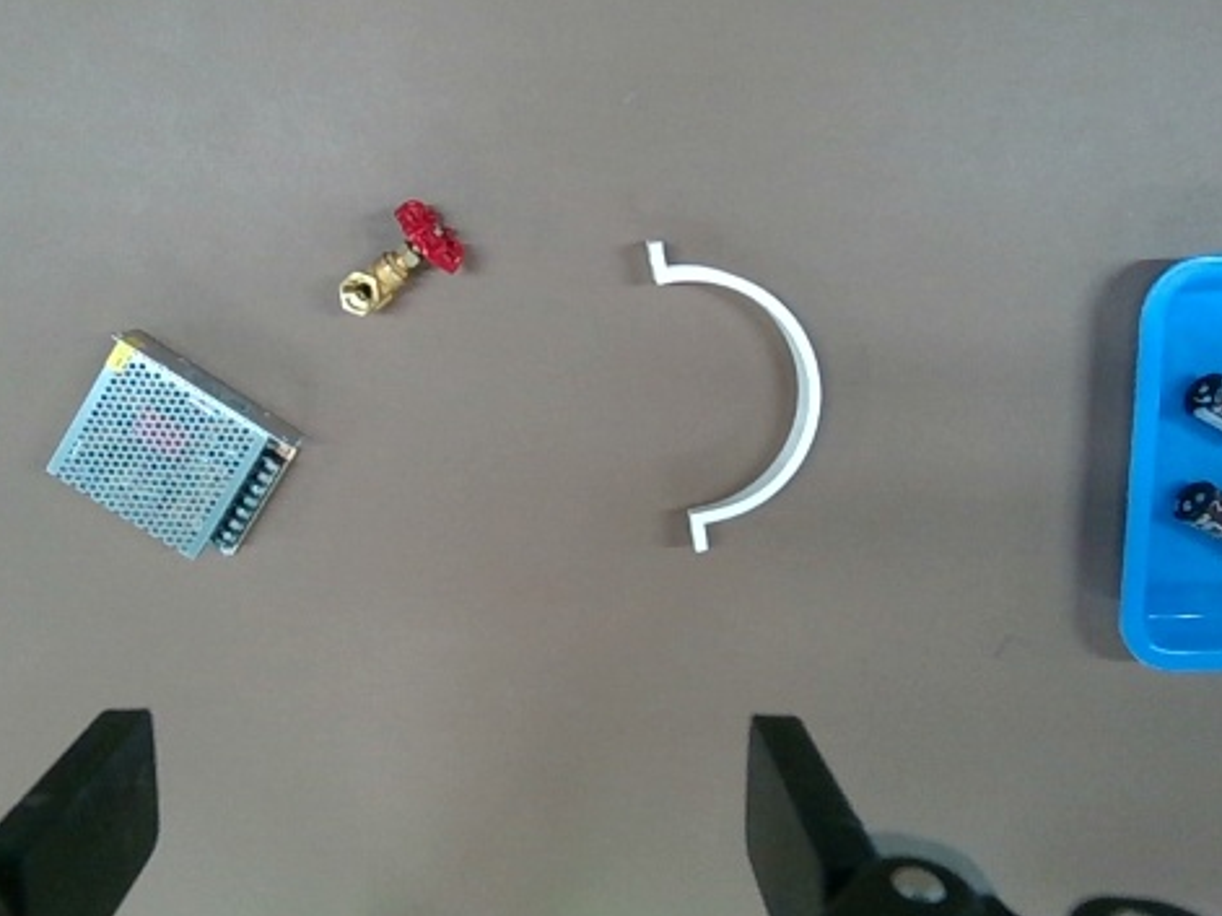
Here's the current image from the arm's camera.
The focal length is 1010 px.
Question: Hauling the red-handled brass valve seen at (x=369, y=289) over to the white curved bracket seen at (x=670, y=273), which side of the red-handled brass valve seen at (x=369, y=289) is the trailing side, left or right?
Answer: left

Question: Which way would a fan aimed from the white curved bracket at the red-handled brass valve seen at (x=369, y=289) push the air, right or left as seen by the camera?
Answer: left

Question: Panning which way, left or right, would be sensible if you want the perforated metal power supply box seen at (x=169, y=445) centred in the shot?
Answer: left

